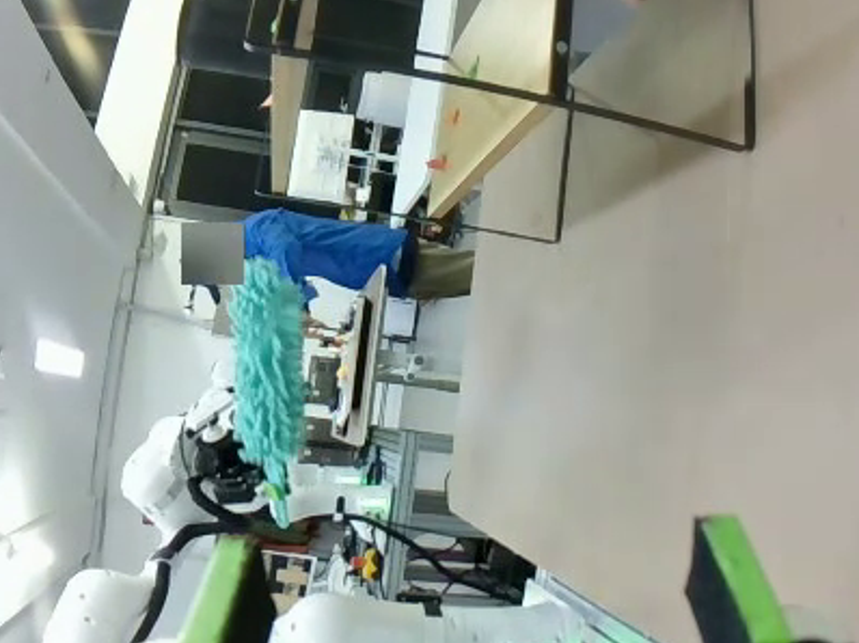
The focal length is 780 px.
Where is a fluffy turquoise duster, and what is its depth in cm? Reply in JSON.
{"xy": [266, 309], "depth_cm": 87.6}
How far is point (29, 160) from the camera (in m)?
3.46
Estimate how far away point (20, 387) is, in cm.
371.5
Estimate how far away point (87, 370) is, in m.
4.88
